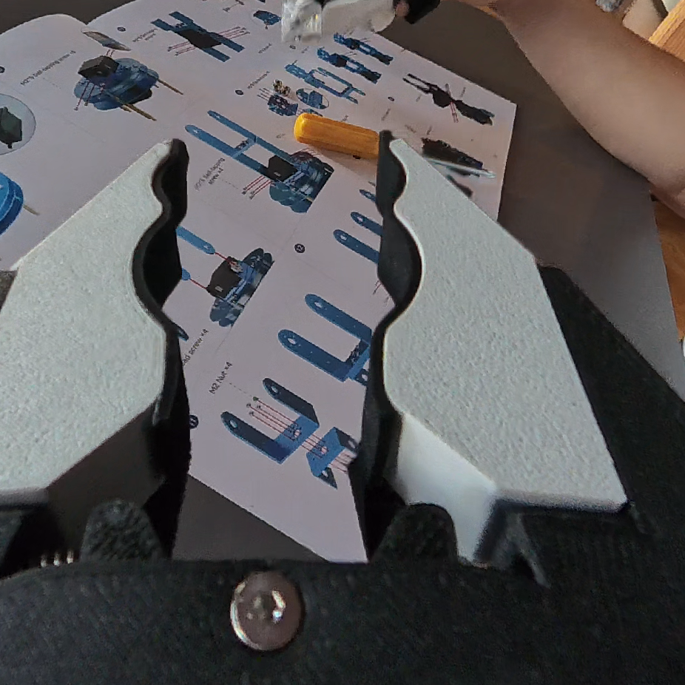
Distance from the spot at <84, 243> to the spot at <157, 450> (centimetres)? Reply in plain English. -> Looks like 3.9 cm.
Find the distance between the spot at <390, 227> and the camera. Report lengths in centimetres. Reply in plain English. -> Estimated at 10.6 cm.
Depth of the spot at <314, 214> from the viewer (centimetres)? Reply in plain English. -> It's 29.7 cm away.
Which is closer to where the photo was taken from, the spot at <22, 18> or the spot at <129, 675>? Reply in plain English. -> Going with the spot at <129, 675>.
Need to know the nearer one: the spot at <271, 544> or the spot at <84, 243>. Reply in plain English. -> The spot at <84, 243>, it seems.
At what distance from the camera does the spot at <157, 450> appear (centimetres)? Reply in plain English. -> Maybe 7.6 cm.
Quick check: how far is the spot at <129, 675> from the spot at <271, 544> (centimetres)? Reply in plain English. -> approx 16.8 cm
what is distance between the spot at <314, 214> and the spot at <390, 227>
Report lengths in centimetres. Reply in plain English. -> It's about 19.7 cm.
